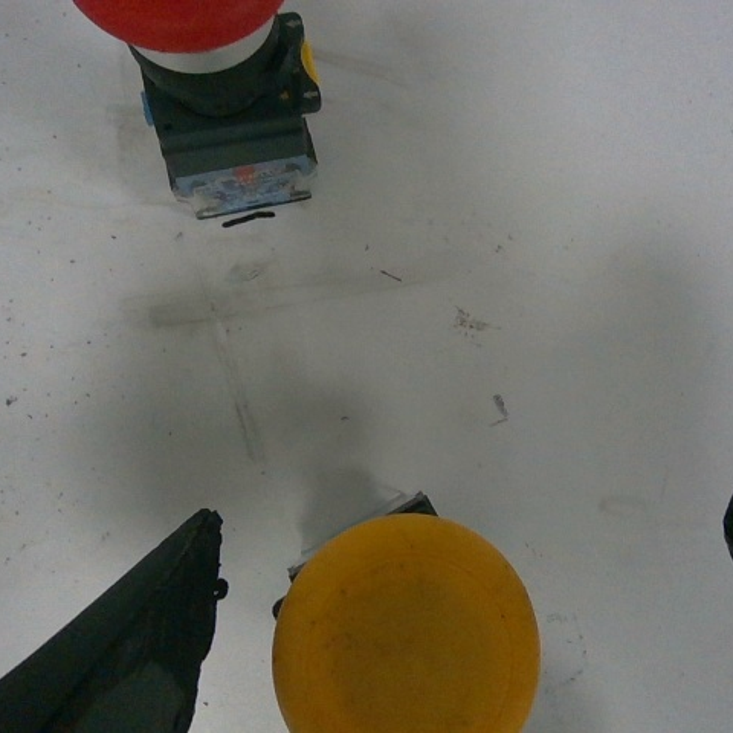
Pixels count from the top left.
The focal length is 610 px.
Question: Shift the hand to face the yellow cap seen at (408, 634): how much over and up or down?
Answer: I'd say 0.3 inches left and 0.1 inches down.

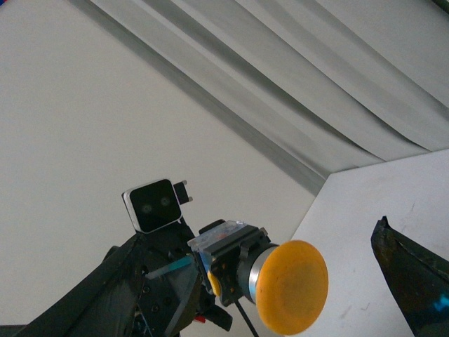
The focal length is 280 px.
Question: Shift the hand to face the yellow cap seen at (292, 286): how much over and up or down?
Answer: I'd say 1.1 inches right and 2.1 inches down.

